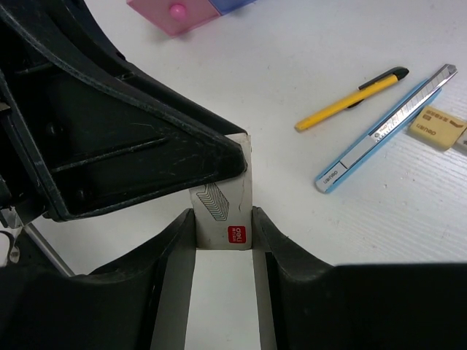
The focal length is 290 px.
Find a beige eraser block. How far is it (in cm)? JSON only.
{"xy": [440, 129], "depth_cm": 21.8}
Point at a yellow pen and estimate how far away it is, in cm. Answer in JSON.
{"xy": [398, 73], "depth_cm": 23.6}
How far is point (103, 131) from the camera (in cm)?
12.3
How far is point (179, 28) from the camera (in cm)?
35.1
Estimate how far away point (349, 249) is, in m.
0.252
